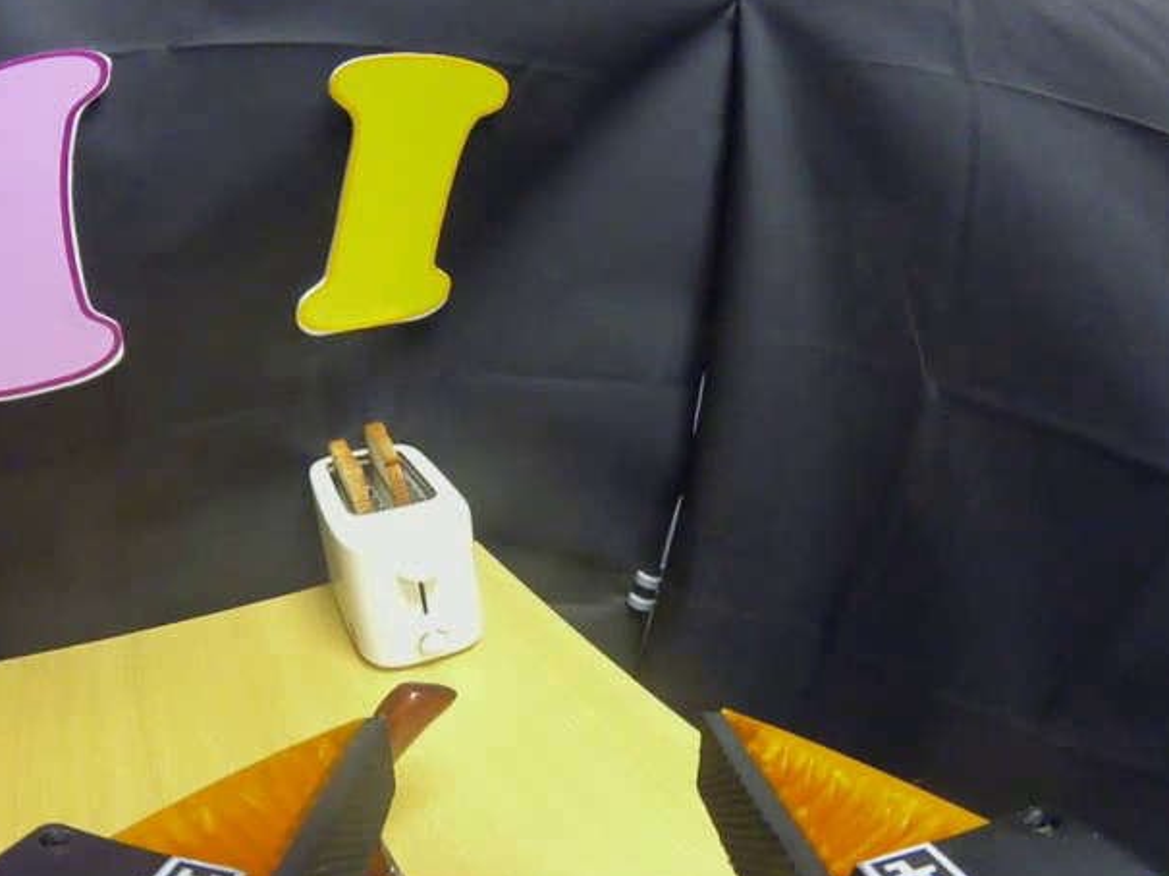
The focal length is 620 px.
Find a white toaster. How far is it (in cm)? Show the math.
Pixel: (402, 547)
Opposite edges: (328, 570), (472, 538)
Span in pixels = √((472 − 328)² + (570 − 538)²) = 148 px
True span ≈ 12.7 cm
Depth = focal length × true span ÷ span in pixels = 620 × 12.7 ÷ 148 = 53.2 cm
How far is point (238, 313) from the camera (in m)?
0.476
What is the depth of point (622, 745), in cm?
45.6
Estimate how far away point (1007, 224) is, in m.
0.405
